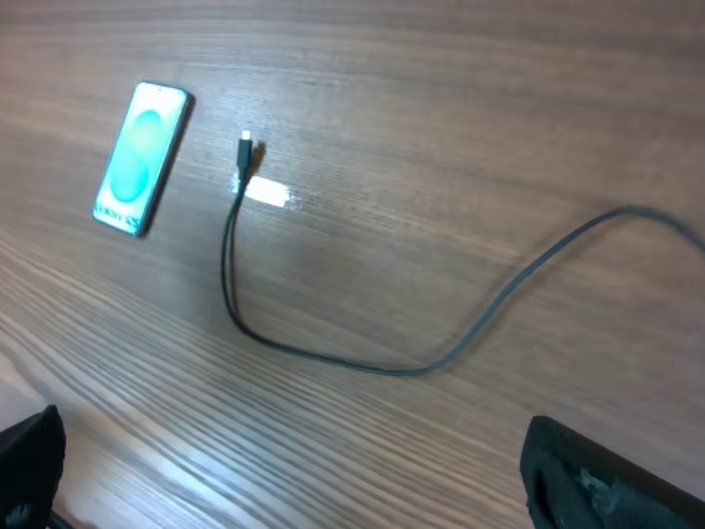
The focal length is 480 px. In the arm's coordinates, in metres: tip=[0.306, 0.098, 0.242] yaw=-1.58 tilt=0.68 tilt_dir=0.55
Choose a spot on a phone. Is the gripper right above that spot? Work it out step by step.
Phone: pixel (132, 181)
Spot straight below the gripper: (440, 363)
Gap right in the picture ≈ -0.276 m
Gap up in the picture ≈ 0.160 m
Picture right, in the arm's axes = (cos(yaw), sin(yaw)) = (cos(-1.58), sin(-1.58)) = (-0.009, -1.000)
Picture up, in the arm's axes = (-sin(yaw), cos(yaw)) = (1.000, -0.009)
Move = gap right * picture right + gap up * picture up = -0.276 * (-0.009, -1.000) + 0.160 * (1.000, -0.009) = (0.162, 0.275) m
Goal = tip + move = (0.306, 0.098) + (0.162, 0.275) = (0.468, 0.373) m
Length of the move = sqrt(0.162^2 + 0.275^2) = 0.319 m
Lined up (within 0.02 m)? 0.319 >= 0.02, so no
